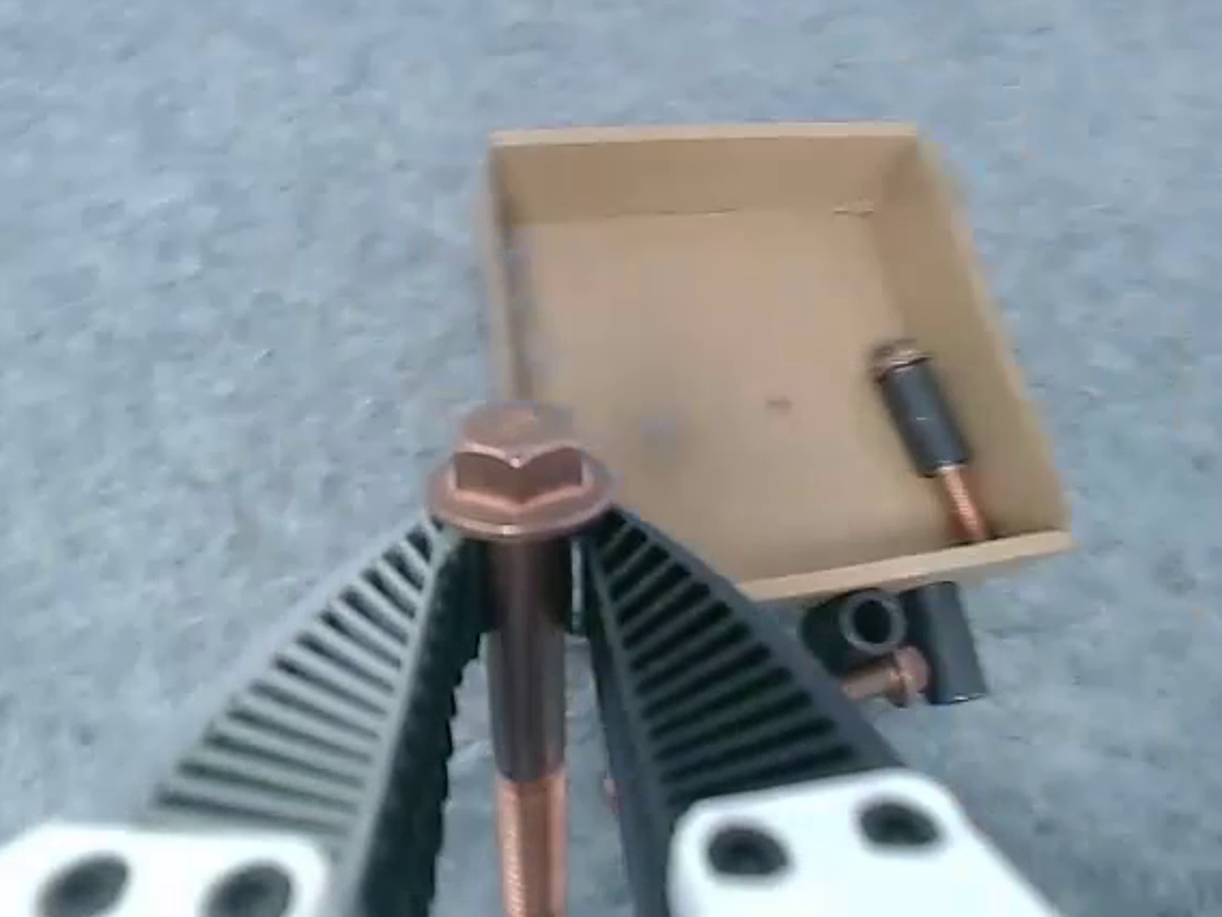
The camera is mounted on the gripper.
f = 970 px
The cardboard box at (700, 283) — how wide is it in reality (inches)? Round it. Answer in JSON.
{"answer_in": 7}

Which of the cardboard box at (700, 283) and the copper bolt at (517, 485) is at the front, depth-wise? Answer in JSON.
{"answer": "copper bolt"}

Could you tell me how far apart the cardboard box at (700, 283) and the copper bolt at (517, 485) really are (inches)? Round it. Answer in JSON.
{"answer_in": 10}

